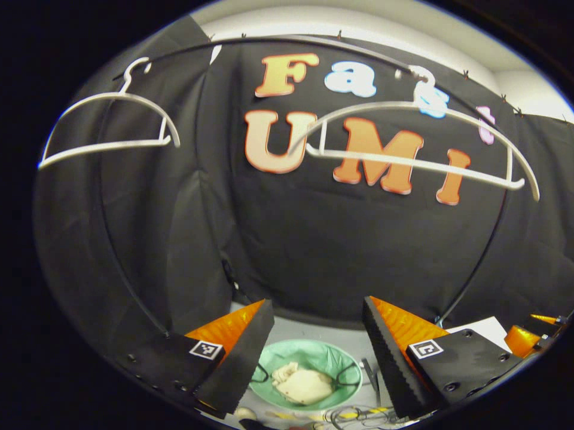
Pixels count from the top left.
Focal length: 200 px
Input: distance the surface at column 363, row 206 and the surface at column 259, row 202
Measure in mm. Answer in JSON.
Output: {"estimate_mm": 477}
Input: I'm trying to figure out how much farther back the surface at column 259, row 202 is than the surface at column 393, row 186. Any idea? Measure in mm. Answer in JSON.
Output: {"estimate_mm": 198}
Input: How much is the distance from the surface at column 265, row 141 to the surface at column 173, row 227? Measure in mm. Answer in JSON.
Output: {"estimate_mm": 609}
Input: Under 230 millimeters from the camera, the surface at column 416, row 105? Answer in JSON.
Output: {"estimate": false}
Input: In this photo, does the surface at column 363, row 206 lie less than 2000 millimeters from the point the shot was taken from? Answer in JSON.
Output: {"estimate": true}
